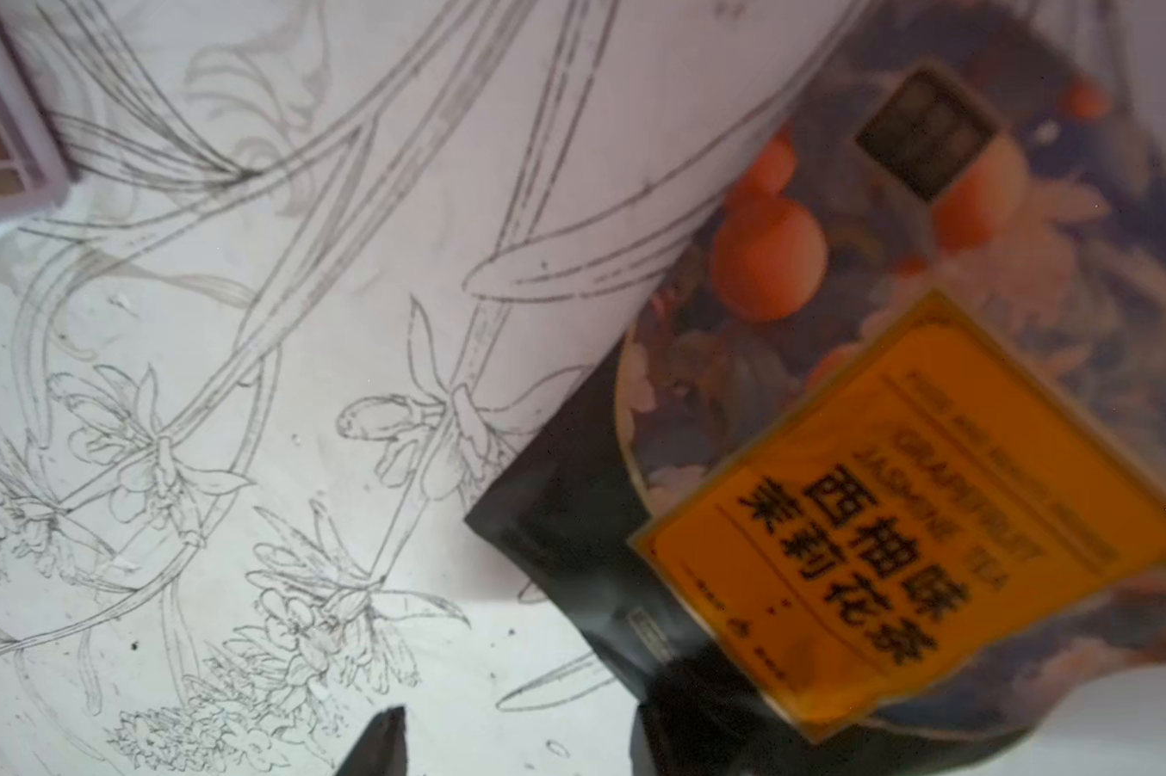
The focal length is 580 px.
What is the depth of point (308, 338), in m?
0.097
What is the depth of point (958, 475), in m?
0.063
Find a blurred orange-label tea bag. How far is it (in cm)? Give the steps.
Location: (914, 492)
Opposite edges: (696, 232), (1155, 663)
Size in the image = sqrt((1155 - 696)^2 + (663 - 232)^2) = 630 px
Physical size ≈ 7.4 cm
Depth = focal length * physical size / size in the image = 580 * 7.4 / 630 = 6.8 cm
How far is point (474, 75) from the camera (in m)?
0.072
